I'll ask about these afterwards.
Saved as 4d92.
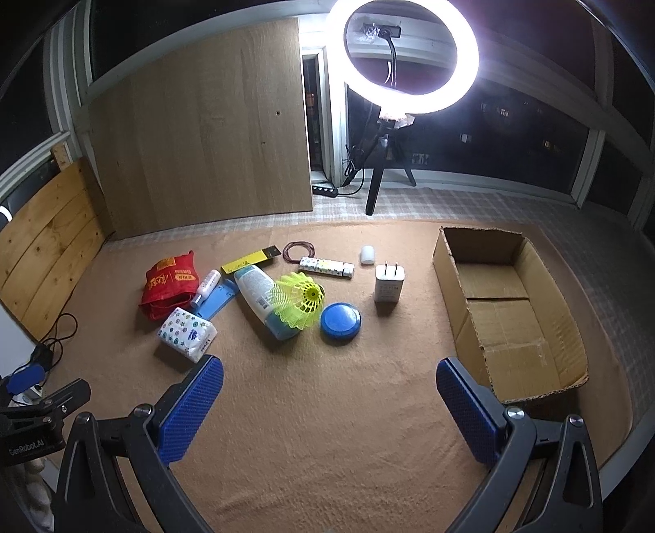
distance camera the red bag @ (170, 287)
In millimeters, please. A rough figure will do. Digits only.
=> 337
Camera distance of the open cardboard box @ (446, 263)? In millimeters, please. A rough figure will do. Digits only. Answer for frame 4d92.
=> 318
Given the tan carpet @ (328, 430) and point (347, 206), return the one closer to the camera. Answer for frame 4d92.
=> tan carpet @ (328, 430)
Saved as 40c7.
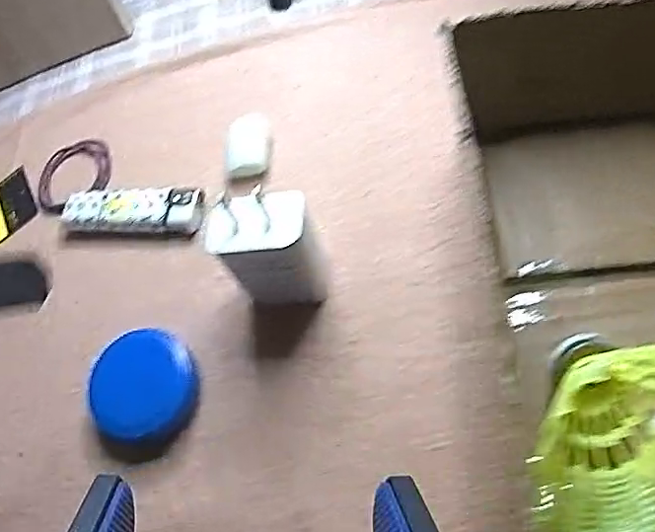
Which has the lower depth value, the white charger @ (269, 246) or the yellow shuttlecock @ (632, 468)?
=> yellow shuttlecock
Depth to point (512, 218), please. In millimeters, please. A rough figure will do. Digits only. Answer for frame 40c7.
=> 253
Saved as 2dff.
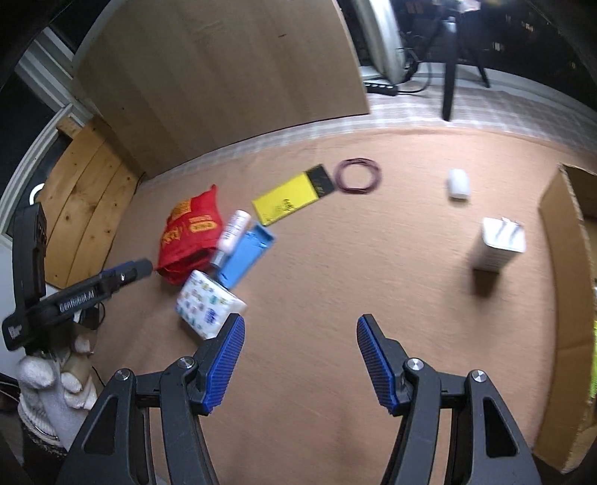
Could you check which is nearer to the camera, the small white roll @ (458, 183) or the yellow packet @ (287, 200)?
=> small white roll
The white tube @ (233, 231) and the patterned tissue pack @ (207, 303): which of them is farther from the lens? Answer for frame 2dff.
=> white tube
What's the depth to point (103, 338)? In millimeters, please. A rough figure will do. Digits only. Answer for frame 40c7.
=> 277
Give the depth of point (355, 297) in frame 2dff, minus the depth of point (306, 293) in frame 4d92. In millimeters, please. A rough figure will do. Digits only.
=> -100
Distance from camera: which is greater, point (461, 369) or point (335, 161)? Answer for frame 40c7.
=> point (335, 161)
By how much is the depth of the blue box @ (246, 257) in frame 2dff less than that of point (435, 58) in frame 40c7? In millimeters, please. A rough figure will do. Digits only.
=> 65
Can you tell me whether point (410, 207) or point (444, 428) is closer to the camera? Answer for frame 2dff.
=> point (444, 428)
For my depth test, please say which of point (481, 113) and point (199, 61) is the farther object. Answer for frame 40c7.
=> point (199, 61)
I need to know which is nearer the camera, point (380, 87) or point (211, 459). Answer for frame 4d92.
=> point (211, 459)
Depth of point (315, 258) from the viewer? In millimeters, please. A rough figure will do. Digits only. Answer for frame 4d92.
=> 411
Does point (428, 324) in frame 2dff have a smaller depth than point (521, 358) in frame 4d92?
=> Yes
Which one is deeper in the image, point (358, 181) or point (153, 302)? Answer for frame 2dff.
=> point (153, 302)
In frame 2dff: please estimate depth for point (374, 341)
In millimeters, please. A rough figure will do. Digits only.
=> 90
